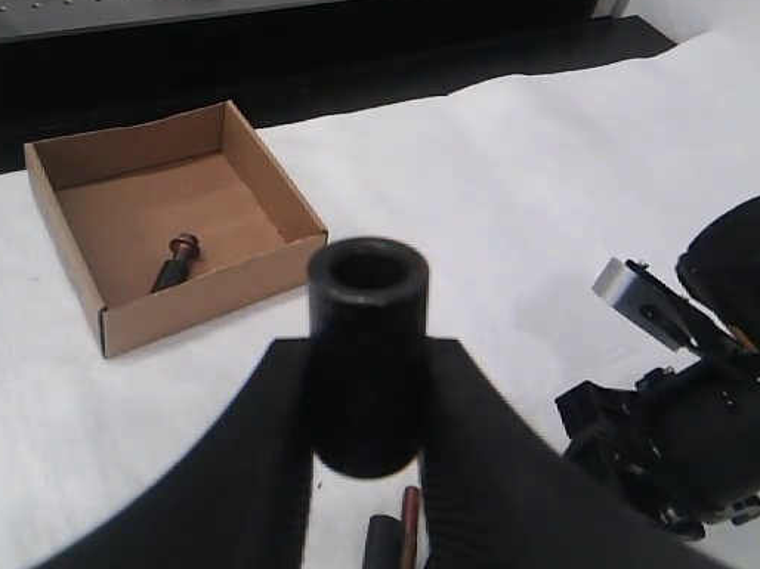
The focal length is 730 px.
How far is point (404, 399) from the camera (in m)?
0.108
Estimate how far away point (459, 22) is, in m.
0.782
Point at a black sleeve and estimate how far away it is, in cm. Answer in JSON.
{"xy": [368, 317], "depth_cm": 10.0}
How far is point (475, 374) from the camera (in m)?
0.101
